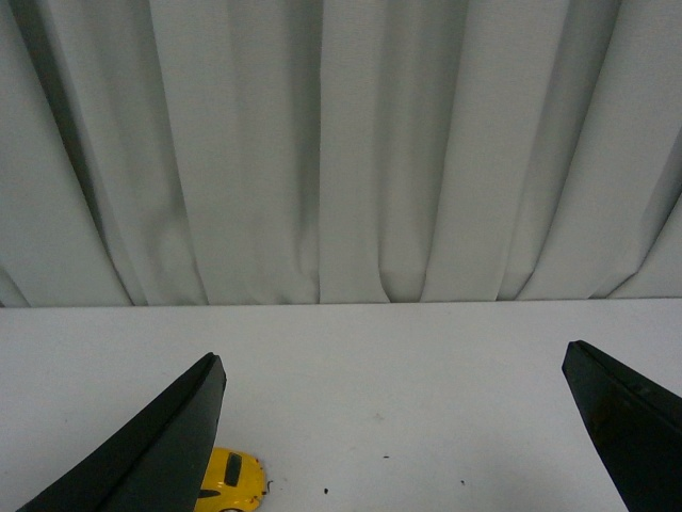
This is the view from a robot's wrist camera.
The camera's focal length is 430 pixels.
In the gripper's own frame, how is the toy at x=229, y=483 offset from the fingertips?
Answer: 0.091 m left / 0.229 m down / 0.112 m forward
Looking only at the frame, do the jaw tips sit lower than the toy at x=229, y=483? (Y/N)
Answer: N
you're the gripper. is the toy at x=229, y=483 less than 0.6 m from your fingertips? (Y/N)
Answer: Y
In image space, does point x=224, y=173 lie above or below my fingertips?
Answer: above
